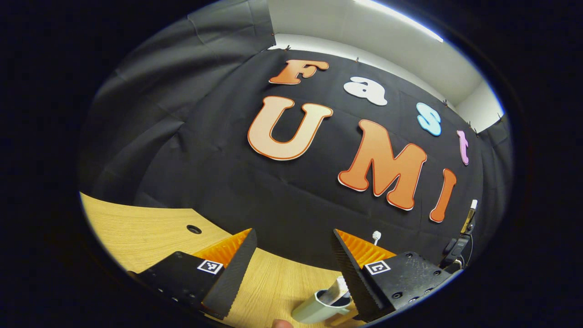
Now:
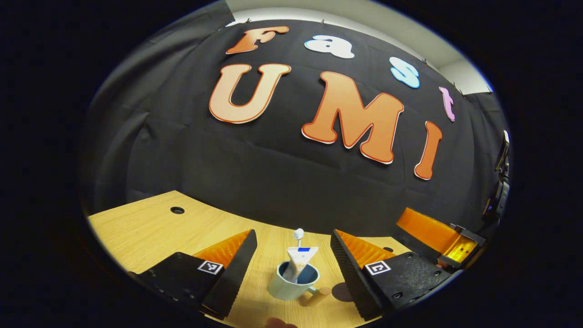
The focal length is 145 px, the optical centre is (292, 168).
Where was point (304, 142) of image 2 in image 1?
[338, 188]
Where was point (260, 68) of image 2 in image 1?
[304, 107]
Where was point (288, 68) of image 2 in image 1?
[331, 112]
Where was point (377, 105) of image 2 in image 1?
[405, 156]
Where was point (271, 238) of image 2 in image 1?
[290, 272]
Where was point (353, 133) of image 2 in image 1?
[382, 182]
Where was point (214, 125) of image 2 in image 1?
[249, 155]
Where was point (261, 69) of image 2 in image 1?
[304, 107]
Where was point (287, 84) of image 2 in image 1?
[327, 127]
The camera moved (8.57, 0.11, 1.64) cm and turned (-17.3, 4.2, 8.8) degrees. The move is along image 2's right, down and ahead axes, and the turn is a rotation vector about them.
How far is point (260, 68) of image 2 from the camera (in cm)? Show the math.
Same point in image 1: (304, 107)
Lens distortion: too large to triangulate
Depth by eye ≈ 46.4 cm
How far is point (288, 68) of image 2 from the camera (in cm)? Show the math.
Same point in image 1: (331, 112)
Lens distortion: too large to triangulate
Depth by eye ≈ 45.9 cm
